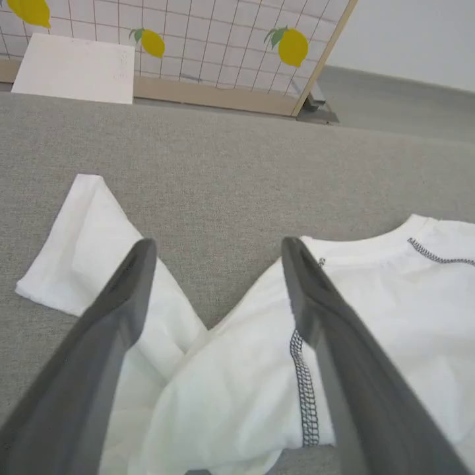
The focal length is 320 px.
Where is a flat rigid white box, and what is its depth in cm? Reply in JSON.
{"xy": [73, 67], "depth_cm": 64.7}
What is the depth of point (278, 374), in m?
0.17
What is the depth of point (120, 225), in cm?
22.8
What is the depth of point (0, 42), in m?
0.68
